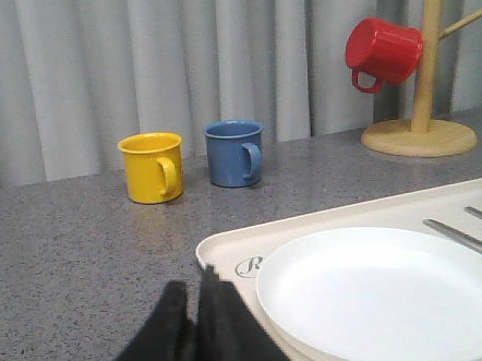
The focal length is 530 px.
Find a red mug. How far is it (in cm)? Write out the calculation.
Pixel: (384, 49)
Endpoints: (345, 48), (415, 67)
Span in the image = √((415 − 345)² + (67 − 48)²) = 73 px
Actual span ≈ 9.4 cm
Distance from the camera = focal length × actual span ÷ span in the image = 530 × 9.4 ÷ 73 = 68.2 cm
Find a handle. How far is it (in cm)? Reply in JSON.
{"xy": [374, 87], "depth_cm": 71.9}
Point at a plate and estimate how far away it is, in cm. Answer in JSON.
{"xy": [382, 303], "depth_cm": 40.4}
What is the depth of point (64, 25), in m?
0.682
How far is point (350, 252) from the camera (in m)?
0.471
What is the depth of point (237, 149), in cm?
64.0
